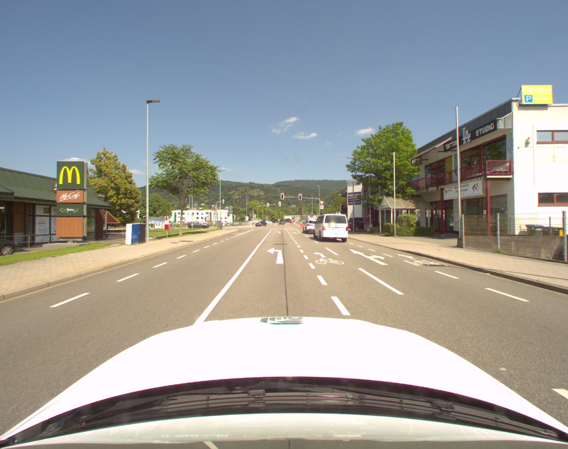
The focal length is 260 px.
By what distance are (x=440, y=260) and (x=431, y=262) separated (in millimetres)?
1039

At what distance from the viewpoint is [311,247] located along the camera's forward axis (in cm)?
1416

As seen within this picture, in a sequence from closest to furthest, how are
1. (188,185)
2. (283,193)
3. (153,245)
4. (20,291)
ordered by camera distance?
(20,291) → (153,245) → (188,185) → (283,193)

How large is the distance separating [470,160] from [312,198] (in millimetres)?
26201

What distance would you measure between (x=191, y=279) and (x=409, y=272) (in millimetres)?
6141

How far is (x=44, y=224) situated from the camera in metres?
19.5

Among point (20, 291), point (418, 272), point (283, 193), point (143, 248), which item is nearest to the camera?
point (20, 291)

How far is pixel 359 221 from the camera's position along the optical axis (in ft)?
109

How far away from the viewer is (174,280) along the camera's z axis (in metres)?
6.74

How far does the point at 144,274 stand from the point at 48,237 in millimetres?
16952

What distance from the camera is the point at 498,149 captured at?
2217 cm

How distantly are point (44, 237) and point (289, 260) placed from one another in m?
21.0

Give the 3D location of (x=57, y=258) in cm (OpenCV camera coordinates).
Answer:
(-834, 124, 941)

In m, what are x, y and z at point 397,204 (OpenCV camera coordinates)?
(10.15, -1.82, 23.62)

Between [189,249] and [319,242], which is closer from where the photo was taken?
[189,249]

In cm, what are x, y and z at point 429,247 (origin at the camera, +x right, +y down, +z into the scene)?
(757, 118, 1384)

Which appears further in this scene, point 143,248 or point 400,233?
point 400,233

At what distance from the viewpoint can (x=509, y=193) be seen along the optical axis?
17403mm

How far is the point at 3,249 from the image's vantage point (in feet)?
43.2

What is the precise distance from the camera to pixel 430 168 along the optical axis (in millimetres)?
27186

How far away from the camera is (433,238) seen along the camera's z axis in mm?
19434

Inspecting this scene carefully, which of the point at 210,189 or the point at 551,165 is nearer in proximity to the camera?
the point at 551,165

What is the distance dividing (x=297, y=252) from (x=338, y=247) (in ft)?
10.0
